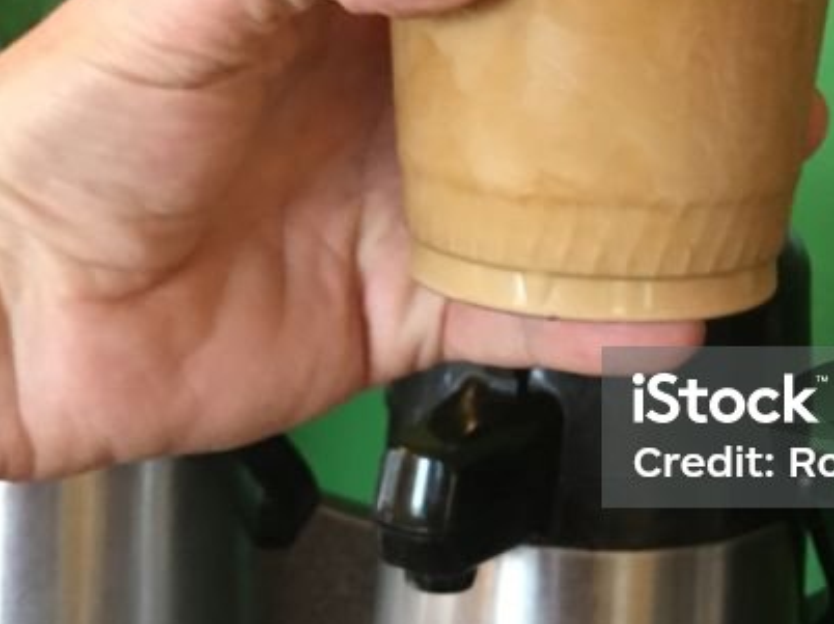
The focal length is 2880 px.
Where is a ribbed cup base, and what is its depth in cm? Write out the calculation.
Position in the image: (590, 289)
Endpoints: (411, 272), (768, 299)
Apparent size = √((768 - 411)² + (299 - 272)²) = 358 px
Actual size ≈ 6.2 cm
Depth = focal length · actual size / apparent size = 2880 · 6.2 / 358 = 49.9 cm
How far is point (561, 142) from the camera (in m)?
0.488
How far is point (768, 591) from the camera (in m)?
0.603
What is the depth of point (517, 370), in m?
0.582
